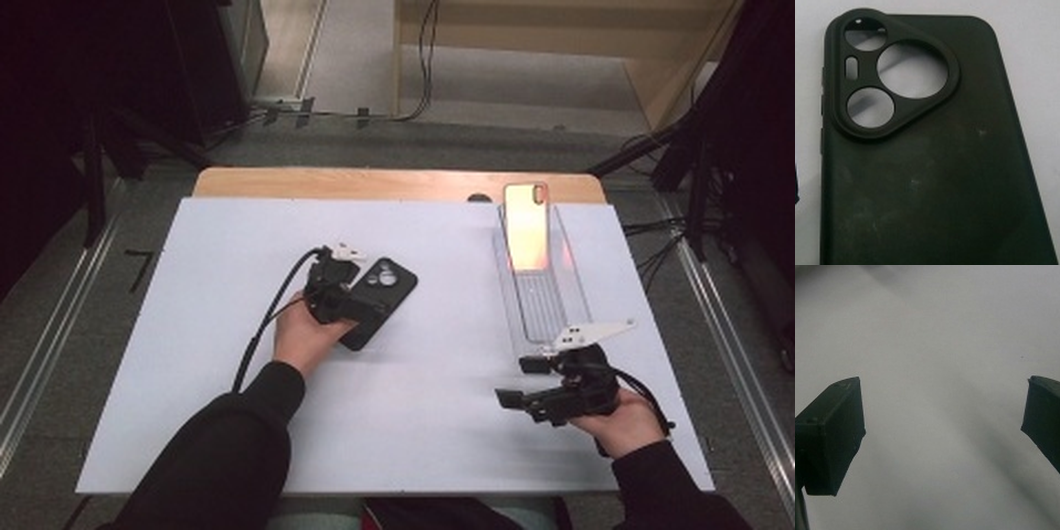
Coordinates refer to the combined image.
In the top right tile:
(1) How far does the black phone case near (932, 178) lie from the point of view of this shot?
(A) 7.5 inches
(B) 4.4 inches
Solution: B
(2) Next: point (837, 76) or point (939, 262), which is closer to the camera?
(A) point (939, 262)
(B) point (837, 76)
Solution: A
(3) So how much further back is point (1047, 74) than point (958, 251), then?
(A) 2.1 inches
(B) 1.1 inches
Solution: A
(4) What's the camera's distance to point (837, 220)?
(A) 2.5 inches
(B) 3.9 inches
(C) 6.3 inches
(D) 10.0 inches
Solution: B
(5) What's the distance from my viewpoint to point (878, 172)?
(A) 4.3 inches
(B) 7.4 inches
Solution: A
